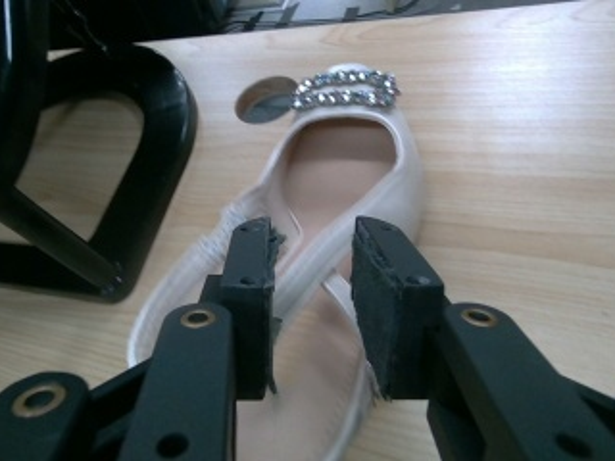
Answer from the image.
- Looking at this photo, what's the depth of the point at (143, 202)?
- 26.1 centimetres
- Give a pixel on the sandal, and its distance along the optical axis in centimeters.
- (354, 164), 22.9 centimetres
